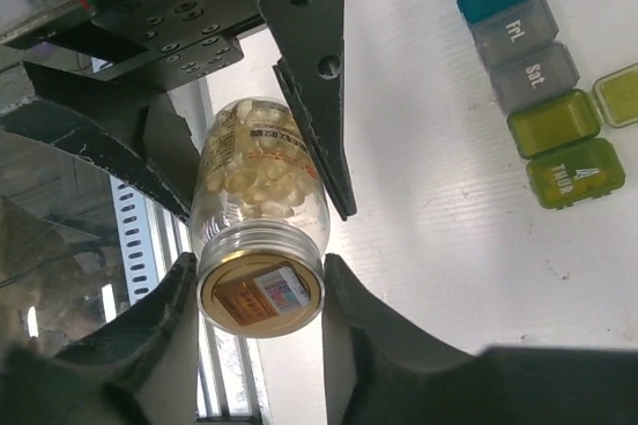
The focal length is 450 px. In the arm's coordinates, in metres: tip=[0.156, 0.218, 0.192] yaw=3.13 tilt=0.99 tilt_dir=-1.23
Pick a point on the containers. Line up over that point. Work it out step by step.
Containers: pixel (524, 51)
Where the gripper would land: (265, 263)
Gap right in the picture ~ 0.083 m
Gap up in the picture ~ 0.109 m
Picture right, in the arm's axes = (cos(yaw), sin(yaw)) = (cos(3.13), sin(3.13)) = (-1.000, 0.012)
Picture up, in the arm's axes = (-sin(yaw), cos(yaw)) = (-0.012, -1.000)
Move = gap right * picture right + gap up * picture up = 0.083 * (-1.000, 0.012) + 0.109 * (-0.012, -1.000) = (-0.084, -0.108) m
Goal = tip + move = (0.156, 0.218) + (-0.084, -0.108) = (0.072, 0.110) m
Length of the move = sqrt((-0.084)**2 + (-0.108)**2) = 0.137 m
Lined up already (within 0.02 m)? 0.137 >= 0.02, so no
